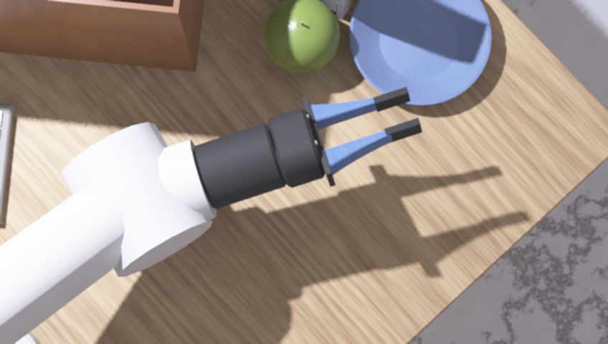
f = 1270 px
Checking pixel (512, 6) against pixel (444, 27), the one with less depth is pixel (444, 27).
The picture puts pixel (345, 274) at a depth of 1.4 m.
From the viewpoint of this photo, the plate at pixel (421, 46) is 1.4 m away.
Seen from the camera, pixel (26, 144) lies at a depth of 1.4 m.
